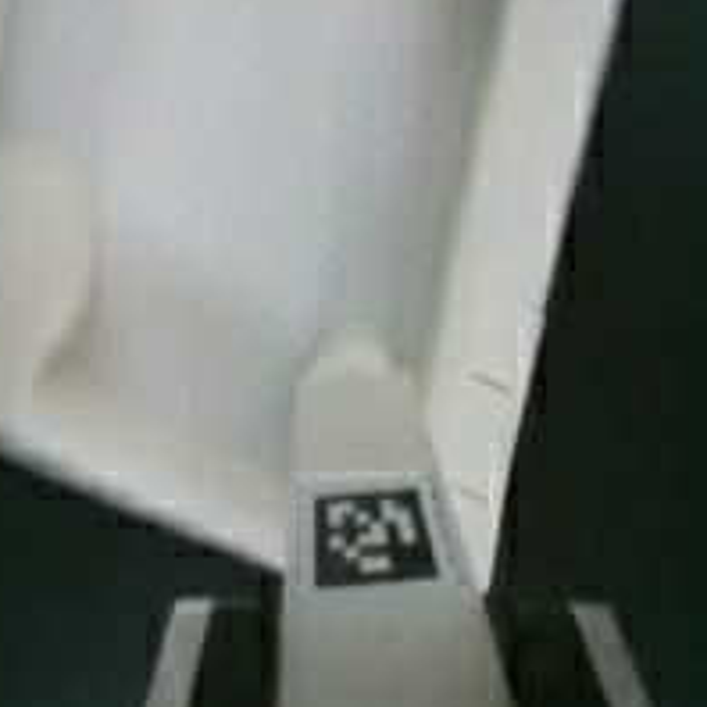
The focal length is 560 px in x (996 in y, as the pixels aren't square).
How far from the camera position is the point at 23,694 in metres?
0.204

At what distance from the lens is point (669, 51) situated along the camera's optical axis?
0.592 feet

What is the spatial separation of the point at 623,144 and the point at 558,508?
0.072 m

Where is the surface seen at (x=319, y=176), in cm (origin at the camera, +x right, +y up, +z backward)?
(-1.1, 3.2, -18.2)

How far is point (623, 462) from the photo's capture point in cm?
19.7

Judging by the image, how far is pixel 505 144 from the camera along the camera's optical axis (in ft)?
0.510

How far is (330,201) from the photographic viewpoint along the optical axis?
0.183m

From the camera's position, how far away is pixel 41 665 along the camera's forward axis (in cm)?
20.2

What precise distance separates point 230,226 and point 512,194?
0.088m

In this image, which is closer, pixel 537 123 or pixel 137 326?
pixel 537 123

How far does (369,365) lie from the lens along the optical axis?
177 millimetres

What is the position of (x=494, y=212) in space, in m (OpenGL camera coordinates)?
(0.039, 0.022, -0.158)

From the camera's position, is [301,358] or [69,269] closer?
[69,269]

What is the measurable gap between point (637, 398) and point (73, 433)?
0.181 meters

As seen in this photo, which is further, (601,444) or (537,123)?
(601,444)

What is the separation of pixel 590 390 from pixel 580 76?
0.219ft

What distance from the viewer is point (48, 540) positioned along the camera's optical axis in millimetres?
197

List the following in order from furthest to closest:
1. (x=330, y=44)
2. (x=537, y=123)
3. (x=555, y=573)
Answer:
(x=555, y=573) → (x=330, y=44) → (x=537, y=123)

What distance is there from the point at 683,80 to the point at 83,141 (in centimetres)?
19.2

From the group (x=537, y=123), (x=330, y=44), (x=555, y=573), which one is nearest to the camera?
(x=537, y=123)

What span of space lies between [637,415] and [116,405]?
0.576 feet

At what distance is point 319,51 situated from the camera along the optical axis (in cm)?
17.7

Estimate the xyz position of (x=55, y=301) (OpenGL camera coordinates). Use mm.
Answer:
(-85, 8, -161)
